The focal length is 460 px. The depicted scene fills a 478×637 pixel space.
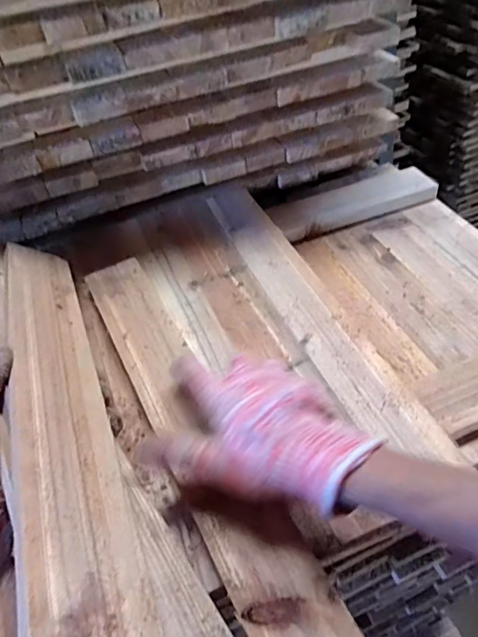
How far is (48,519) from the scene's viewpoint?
247 mm

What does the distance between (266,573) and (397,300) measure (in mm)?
352

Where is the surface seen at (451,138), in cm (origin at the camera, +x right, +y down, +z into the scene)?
(94.5, -78.5, 207.6)

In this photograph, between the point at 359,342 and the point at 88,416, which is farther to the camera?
the point at 359,342

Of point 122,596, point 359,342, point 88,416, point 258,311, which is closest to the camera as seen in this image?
point 122,596

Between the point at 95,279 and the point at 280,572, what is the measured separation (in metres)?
0.374

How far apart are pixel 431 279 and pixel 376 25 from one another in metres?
0.359

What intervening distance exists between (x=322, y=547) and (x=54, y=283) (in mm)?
360

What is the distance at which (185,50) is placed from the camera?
566mm

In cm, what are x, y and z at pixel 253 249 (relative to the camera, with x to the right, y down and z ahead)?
(2.0, -8.0, 56.8)

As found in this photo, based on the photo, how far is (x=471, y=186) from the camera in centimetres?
216.5

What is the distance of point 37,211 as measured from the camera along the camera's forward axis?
634mm

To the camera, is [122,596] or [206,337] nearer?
[122,596]

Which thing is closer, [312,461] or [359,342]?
[312,461]

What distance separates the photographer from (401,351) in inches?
18.78

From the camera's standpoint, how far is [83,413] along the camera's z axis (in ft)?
1.098

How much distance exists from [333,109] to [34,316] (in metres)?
0.497

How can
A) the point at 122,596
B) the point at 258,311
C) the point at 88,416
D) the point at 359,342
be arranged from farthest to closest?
the point at 258,311, the point at 359,342, the point at 88,416, the point at 122,596

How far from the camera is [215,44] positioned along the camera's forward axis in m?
0.577

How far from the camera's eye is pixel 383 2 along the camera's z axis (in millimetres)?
612

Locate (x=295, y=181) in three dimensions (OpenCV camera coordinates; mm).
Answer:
(88, -205, 724)

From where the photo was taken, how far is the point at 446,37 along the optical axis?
188.1cm

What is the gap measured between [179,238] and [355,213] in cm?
24.9
